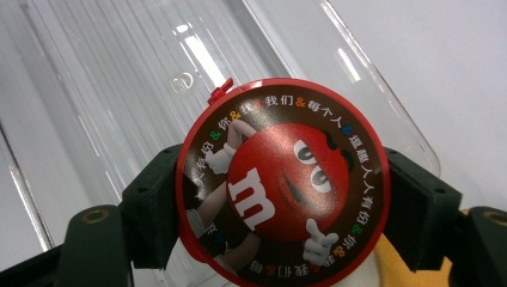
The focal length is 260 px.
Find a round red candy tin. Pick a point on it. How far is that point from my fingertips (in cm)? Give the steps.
Where the fingertips would meet: pixel (273, 158), depth: about 11.2 cm
Round red candy tin: pixel (283, 185), depth: about 6.6 cm
Ahead = object depth - fingertip depth = 6.6 - 11.2 = -4.6 cm
Right of the fingertips: about -0.1 cm
Down from the fingertips: about 0.4 cm
Straight-line distance = sqrt(ahead^2 + right^2 + down^2) = sqrt((-4.6)^2 + (-0.1)^2 + 0.4^2) = 4.6 cm
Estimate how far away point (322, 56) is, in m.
0.20
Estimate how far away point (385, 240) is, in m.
0.11
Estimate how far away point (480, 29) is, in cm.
21.5
